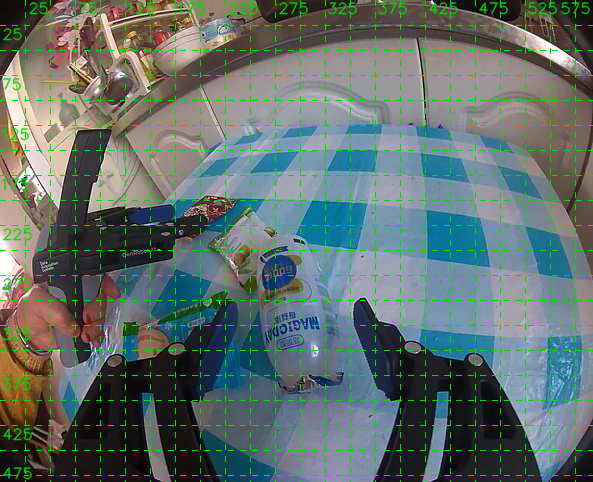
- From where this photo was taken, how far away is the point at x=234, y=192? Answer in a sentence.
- Along the camera's viewing axis, the point at x=234, y=192 is 0.282 metres out.
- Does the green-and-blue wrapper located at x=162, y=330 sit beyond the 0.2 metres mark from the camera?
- no
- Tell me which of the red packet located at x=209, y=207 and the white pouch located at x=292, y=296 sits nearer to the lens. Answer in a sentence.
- Of the red packet located at x=209, y=207 and the white pouch located at x=292, y=296, nearest the camera position is the white pouch.
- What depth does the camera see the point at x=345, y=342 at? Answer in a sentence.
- From where the picture was taken, the point at x=345, y=342 is about 0.132 metres away.
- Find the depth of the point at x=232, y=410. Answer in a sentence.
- The depth at the point at x=232, y=410 is 0.116 metres.
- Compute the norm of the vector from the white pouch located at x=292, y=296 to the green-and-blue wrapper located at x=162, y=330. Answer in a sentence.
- A straight line from the white pouch located at x=292, y=296 to the green-and-blue wrapper located at x=162, y=330 would be 0.116 metres long.
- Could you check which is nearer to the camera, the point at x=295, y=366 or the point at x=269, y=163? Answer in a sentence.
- Of the point at x=295, y=366 and the point at x=269, y=163, the one in front from the camera's view is the point at x=295, y=366.
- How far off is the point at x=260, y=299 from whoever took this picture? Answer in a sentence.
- The z-distance from the camera to the point at x=260, y=299 is 0.126 metres.
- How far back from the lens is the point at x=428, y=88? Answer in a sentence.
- The depth at the point at x=428, y=88 is 0.248 metres.
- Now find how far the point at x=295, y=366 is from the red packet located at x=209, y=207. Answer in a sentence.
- The 3D distance between the red packet located at x=209, y=207 and the point at x=295, y=366 comes to 0.206 metres.
